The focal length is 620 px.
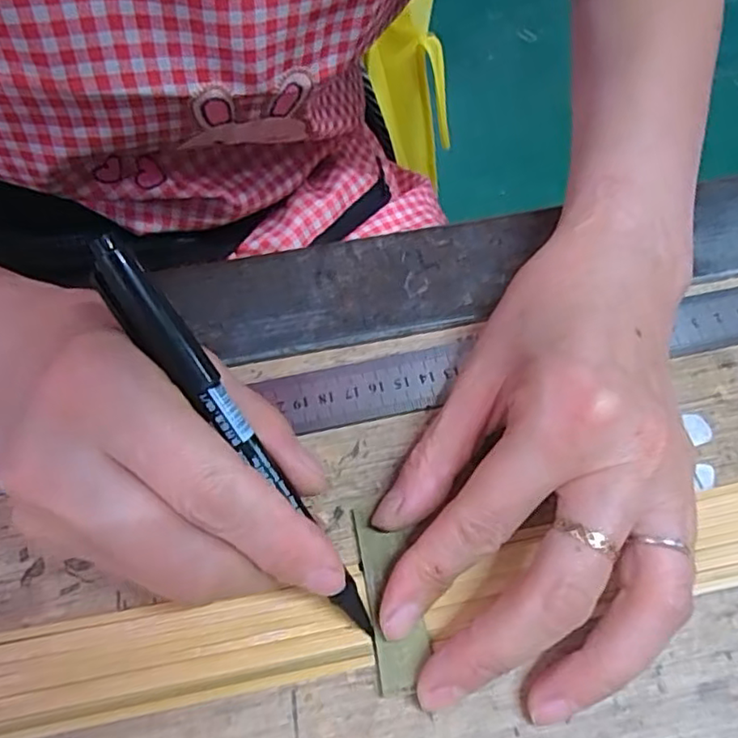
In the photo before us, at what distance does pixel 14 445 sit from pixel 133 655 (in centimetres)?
7.8

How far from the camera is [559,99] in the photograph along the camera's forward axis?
1502mm

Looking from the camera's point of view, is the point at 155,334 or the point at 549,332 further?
the point at 549,332

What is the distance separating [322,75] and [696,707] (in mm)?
257

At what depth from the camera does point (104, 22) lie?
20.8cm

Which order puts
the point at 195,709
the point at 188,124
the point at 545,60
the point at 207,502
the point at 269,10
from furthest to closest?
the point at 545,60 > the point at 188,124 > the point at 269,10 > the point at 195,709 > the point at 207,502

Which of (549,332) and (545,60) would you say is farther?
(545,60)

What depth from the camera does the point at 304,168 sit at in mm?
356

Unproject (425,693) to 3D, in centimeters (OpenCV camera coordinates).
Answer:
(1.6, 9.0, 17.2)

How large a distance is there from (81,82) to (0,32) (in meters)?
0.03

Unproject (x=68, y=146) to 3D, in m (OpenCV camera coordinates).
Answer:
(-0.117, -0.087, 0.242)

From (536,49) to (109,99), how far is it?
1714 millimetres

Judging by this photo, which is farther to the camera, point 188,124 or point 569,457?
point 188,124

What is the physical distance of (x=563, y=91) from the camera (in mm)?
1536

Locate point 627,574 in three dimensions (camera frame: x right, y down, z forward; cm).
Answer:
(7.0, 5.6, 16.8)

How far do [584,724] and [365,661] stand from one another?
6.3cm

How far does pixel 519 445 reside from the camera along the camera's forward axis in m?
0.17

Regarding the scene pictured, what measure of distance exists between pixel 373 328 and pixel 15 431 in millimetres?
140

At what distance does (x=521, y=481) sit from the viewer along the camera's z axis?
168mm

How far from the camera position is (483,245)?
0.28m

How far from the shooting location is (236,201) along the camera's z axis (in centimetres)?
32.0

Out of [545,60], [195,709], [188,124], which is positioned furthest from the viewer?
[545,60]

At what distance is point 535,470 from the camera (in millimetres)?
166
